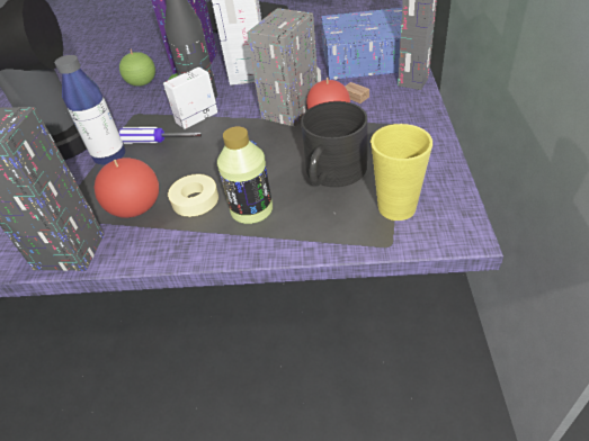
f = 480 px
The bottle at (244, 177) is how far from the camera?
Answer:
About 23 in.
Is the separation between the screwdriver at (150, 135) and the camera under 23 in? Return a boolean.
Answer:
False
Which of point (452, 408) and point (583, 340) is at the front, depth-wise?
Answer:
Point (583, 340).
